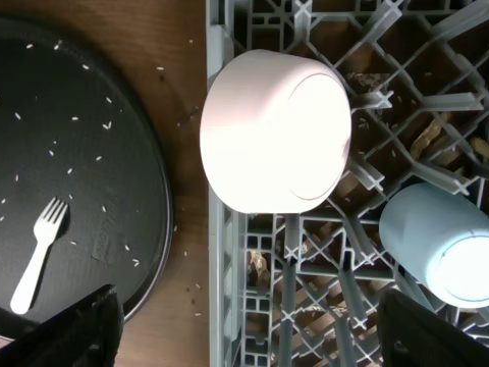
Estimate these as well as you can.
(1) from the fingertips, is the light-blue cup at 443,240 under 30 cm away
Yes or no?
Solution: Yes
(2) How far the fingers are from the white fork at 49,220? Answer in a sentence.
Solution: The gap from the gripper tips to the white fork at 49,220 is around 342 mm.
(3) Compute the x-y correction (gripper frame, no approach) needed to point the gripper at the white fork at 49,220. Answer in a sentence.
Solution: The sideways and vertical offset from the gripper's axis to the white fork at 49,220 is 216 mm left and 116 mm down.
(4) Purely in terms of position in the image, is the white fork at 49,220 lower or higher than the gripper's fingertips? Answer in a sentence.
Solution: The white fork at 49,220 is higher in the image.
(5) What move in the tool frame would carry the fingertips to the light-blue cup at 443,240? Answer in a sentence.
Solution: The fingertips will meet the light-blue cup at 443,240 after a gripper-frame move of 124 mm right, 47 mm down and 101 mm forward.
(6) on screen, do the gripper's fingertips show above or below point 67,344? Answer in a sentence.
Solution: In the 2D image, the gripper's fingertips are above point 67,344.
